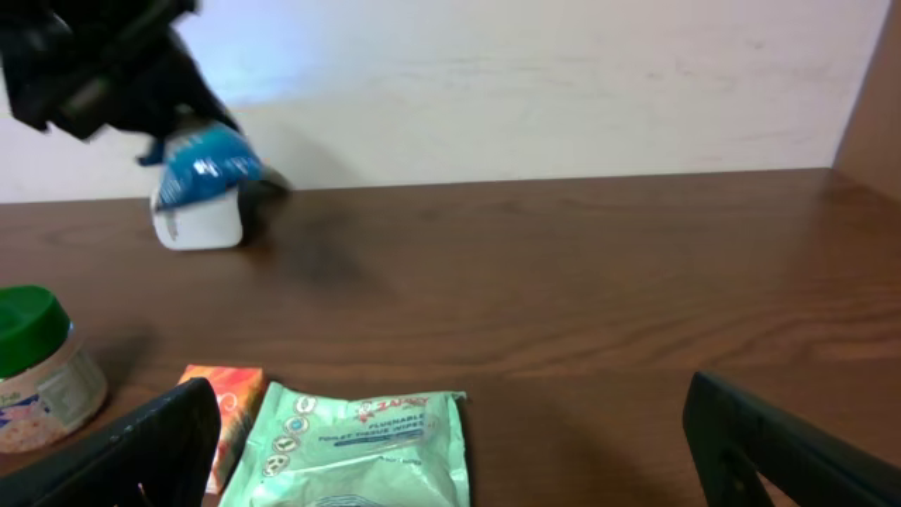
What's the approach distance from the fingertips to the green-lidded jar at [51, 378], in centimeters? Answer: Approx. 13.6 cm.
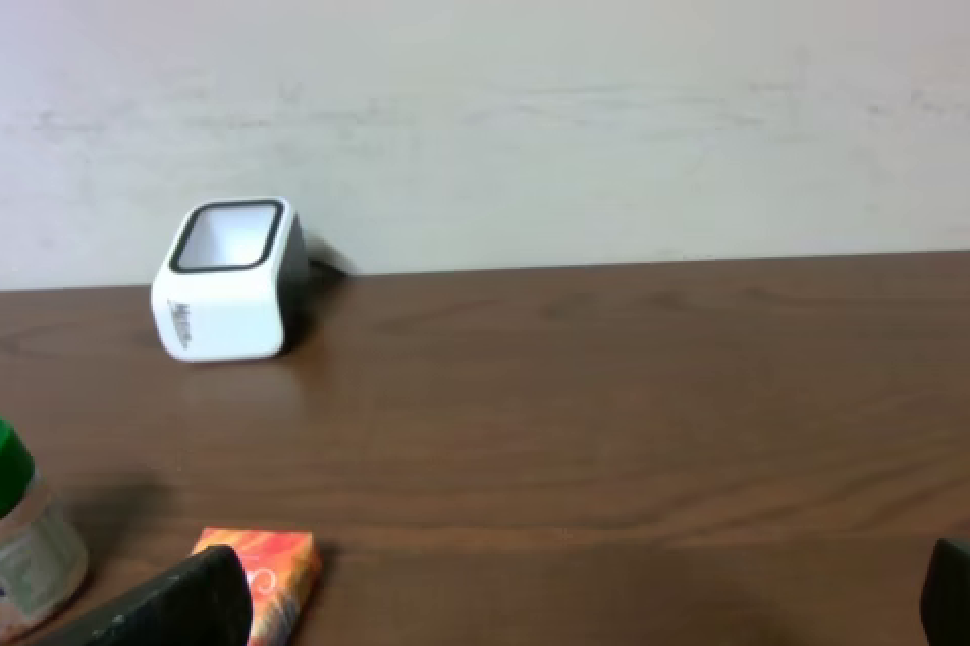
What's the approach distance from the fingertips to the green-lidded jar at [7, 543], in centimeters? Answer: Approx. 13.7 cm.
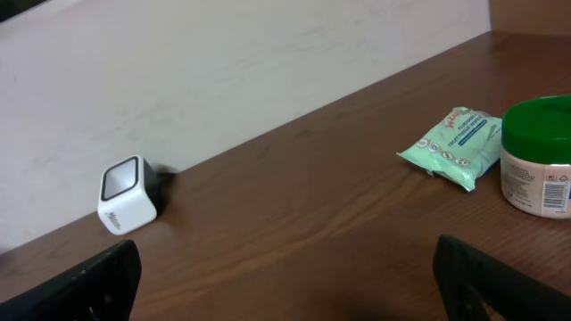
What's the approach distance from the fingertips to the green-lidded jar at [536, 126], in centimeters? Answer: Approx. 14.4 cm.
